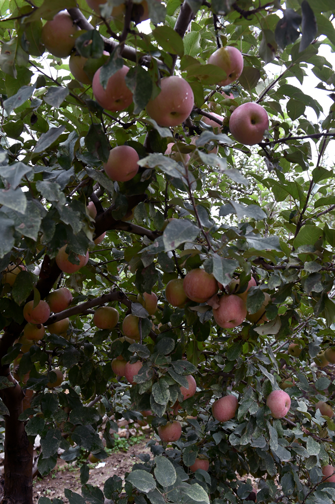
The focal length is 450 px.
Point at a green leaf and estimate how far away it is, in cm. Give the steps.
Location: (164, 471)
Edge pixels: (159, 456), (170, 486)
Size in the image = √((170 − 159)² + (486 − 456)²) = 32 px
Real size ≈ 6.5 cm
Distance = focal length × real size ÷ size in the image = 450 × 6.5 ÷ 32 = 91.4 cm
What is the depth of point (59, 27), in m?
0.719
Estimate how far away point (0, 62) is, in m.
0.769
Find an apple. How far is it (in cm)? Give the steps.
Location: (172, 102)
Edge pixels: (159, 123), (184, 79)
Size in the image = √((184 − 159)² + (123 − 79)²) = 51 px
Real size ≈ 8.5 cm
Distance = focal length × real size ÷ size in the image = 450 × 8.5 ÷ 51 = 75.0 cm
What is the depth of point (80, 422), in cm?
122.1
